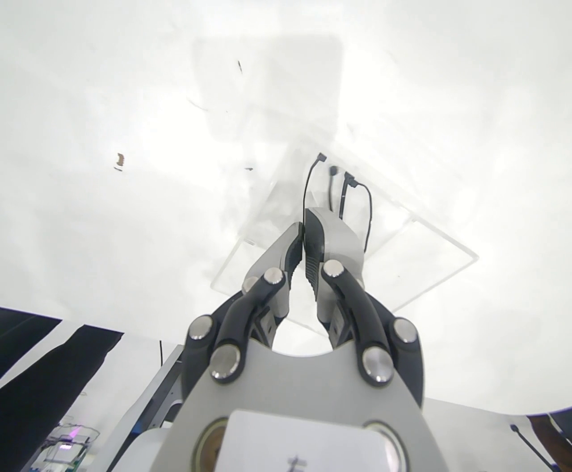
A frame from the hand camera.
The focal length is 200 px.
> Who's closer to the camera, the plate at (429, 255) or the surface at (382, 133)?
the surface at (382, 133)
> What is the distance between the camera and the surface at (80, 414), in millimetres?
2291 millimetres
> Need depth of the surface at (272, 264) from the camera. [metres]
0.094 metres
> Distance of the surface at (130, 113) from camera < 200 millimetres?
yes
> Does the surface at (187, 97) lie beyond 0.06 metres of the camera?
yes
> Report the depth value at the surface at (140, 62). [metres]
0.090 metres
